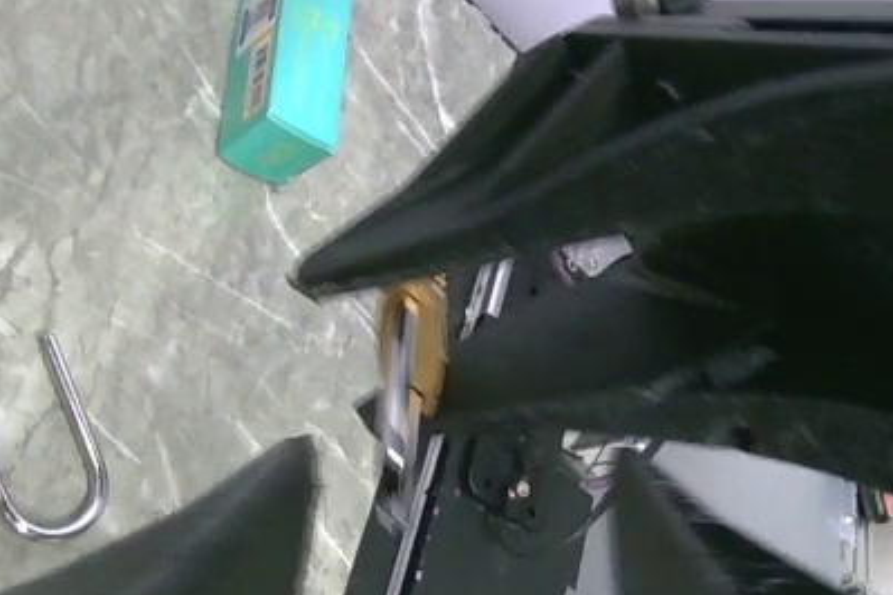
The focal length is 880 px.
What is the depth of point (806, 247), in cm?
16.2
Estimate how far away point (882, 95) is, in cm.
11.7
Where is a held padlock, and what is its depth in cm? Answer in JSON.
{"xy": [417, 354], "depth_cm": 17.3}
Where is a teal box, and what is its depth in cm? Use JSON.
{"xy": [292, 10], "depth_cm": 43.0}
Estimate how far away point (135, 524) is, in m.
0.362
